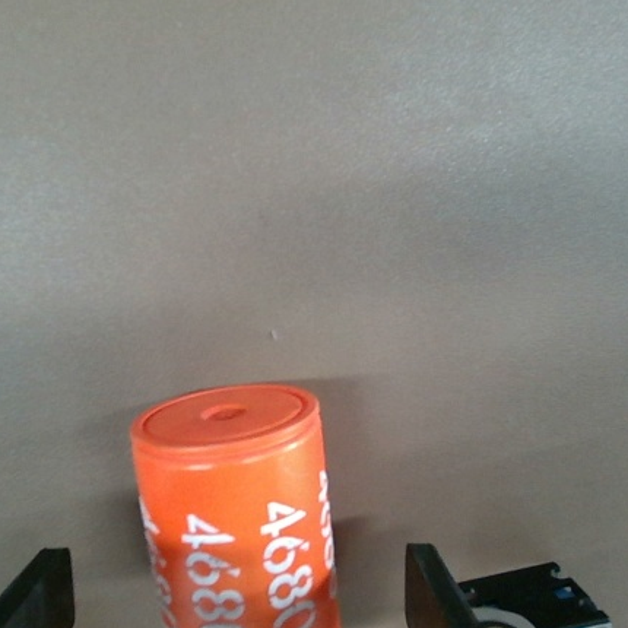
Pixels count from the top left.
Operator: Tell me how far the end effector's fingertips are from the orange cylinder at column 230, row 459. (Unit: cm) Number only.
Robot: 5.7
